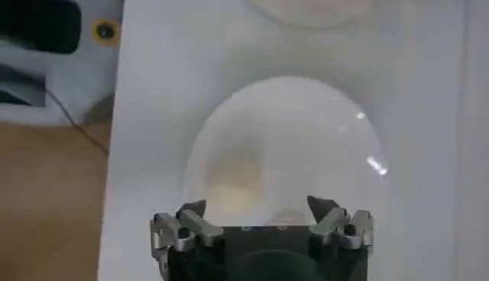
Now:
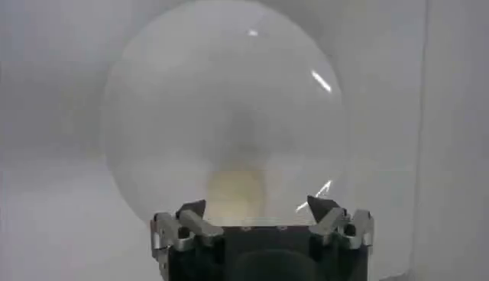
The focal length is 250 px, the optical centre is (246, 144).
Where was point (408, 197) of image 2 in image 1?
[440, 250]
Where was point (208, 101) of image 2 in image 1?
[262, 163]
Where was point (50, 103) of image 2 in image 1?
[139, 166]
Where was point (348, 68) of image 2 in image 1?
[381, 132]
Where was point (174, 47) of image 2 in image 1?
[237, 120]
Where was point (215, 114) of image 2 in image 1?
[267, 174]
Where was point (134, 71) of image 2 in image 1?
[205, 140]
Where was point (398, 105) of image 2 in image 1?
[428, 164]
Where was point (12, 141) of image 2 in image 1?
[111, 197]
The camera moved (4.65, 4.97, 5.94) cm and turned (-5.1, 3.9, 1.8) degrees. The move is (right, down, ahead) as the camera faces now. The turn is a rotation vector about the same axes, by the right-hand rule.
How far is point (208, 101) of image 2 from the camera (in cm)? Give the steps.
Match in image 1: (262, 163)
Lens distortion: small
Without the rotation = (262, 163) rotated by (5.1, -3.9, -1.8) degrees = (245, 140)
Disparity in y = 140 − 101 = 39 px
Pixels from centre = 140 − 144 = -4 px
Depth = (focal length × move down − pixels from centre × move ahead) ÷ disparity = (250 × 4.97 − (-4) × 5.94) ÷ 39 = (1242.5 − (-23.76)) ÷ 39 = 1266.26 ÷ 39 = 32.5 cm
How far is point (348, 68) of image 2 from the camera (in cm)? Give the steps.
Match in image 1: (381, 132)
Lens distortion: small
Without the rotation = (381, 132) rotated by (5.1, -3.9, -1.8) degrees = (360, 106)
Disparity in y = 106 − 68 = 38 px
Pixels from centre = 106 − 144 = -38 px
Depth = (focal length × move down − pixels from centre × move ahead) ÷ disparity = (250 × 4.97 − (-38) × 5.94) ÷ 38 = (1242.5 − (-225.72)) ÷ 38 = 1468.22 ÷ 38 = 38.6 cm
